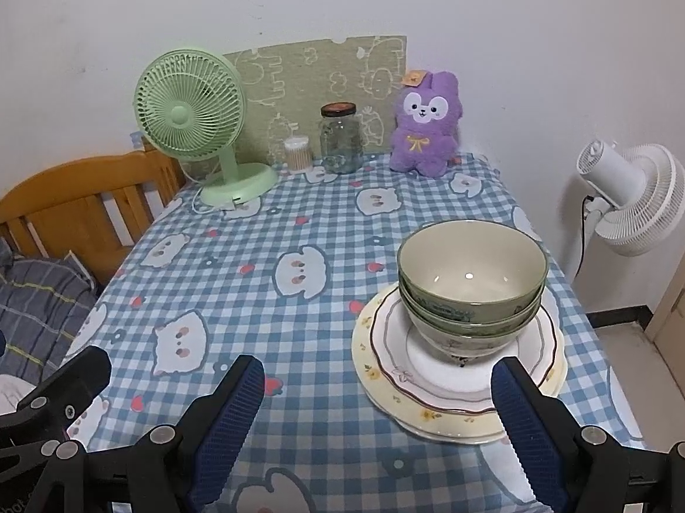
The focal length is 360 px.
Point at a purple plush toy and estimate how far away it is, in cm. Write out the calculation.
Position in the image: (423, 140)
Edges: (396, 118), (456, 126)
Apparent size = sqrt((456 - 396)^2 + (126 - 118)^2) = 61 px
Real size ≈ 11.9 cm
Depth = focal length * real size / apparent size = 360 * 11.9 / 61 = 70.2 cm
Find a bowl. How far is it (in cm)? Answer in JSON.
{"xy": [472, 272], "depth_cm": 32.5}
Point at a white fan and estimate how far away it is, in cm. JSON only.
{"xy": [641, 185], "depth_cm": 62.9}
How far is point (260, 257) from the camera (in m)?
0.517
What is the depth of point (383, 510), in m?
0.245
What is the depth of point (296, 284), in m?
0.467
